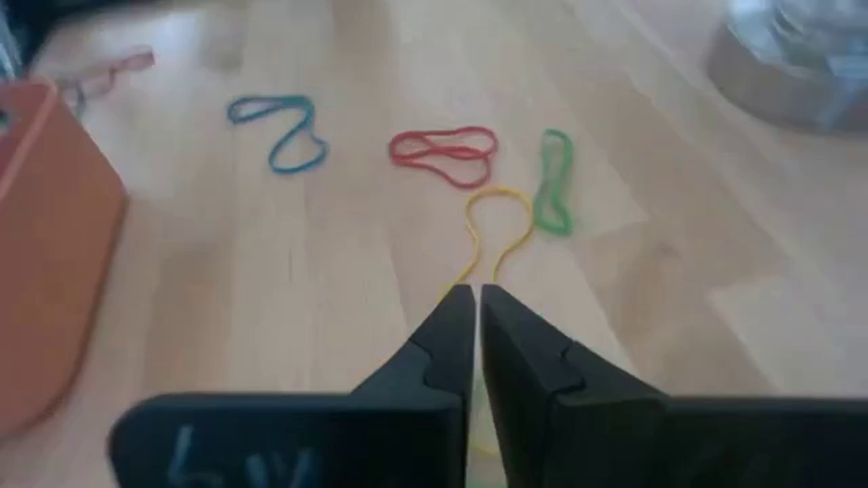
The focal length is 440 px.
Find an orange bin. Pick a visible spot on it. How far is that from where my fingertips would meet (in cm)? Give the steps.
Where the fingertips would meet: at (474, 320), depth ≈ 10.9 cm
Orange bin: at (61, 187), depth ≈ 23.8 cm
Forward = object depth − fingertip depth = 23.8 − 10.9 = 12.9 cm
Right of the fingertips ≈ -21.2 cm
Down from the fingertips ≈ -5.0 cm
Straight-line distance = √(forward² + right² + down²) = √(12.9² + (-21.2)² + (-5.0)²) = 25.3 cm
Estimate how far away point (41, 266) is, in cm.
21.4
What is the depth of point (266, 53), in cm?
40.6
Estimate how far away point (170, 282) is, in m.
0.26
